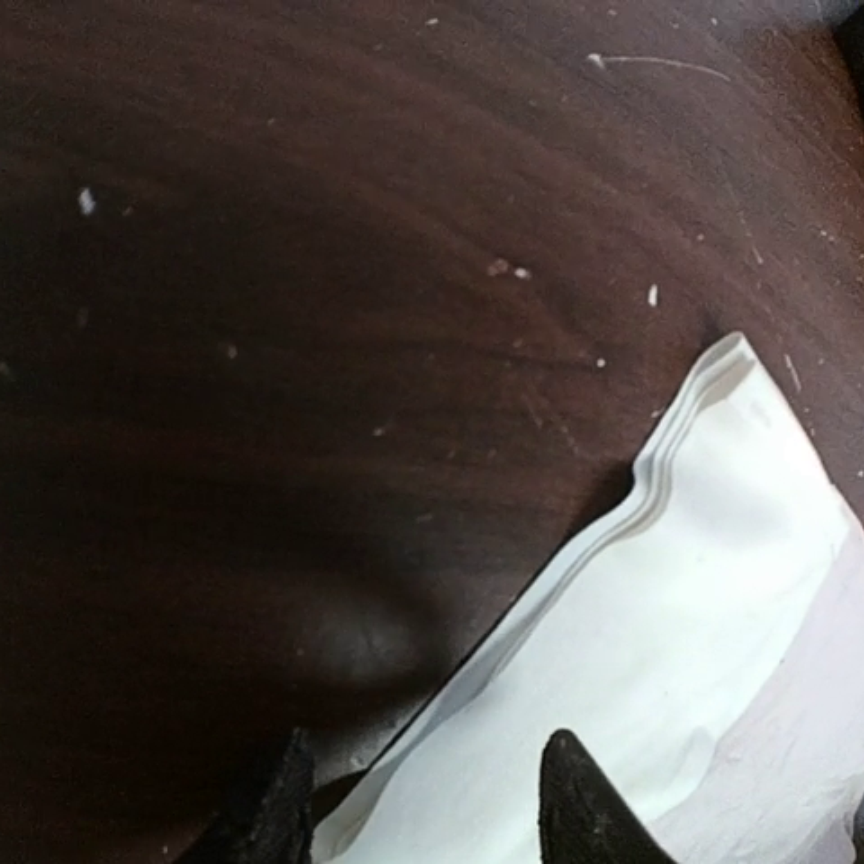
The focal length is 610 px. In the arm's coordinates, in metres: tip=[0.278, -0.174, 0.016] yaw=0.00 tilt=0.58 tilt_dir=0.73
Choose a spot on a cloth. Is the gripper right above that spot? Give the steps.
Cloth: pixel (679, 639)
Where the gripper would land: (397, 733)
Error right in the image ≈ 0.068 m
Error up in the image ≈ 0.006 m
Image right, in the arm's axes = (cos(yaw), sin(yaw)) = (cos(0.00), sin(0.00)) = (1.000, 0.000)
Image up, in the arm's axes = (-sin(yaw), cos(yaw)) = (0.000, 1.000)
Move = error right * image right + error up * image up = 0.068 * (1.000, 0.000) + 0.006 * (0.000, 1.000) = (0.068, 0.006) m
Target = tip + move = (0.278, -0.174) + (0.068, 0.006) = (0.346, -0.168) m
Distance to move = sqrt(0.068^2 + 0.006^2) = 0.068 m
Lined up (within 0.02 m)? 0.068 >= 0.02, so no
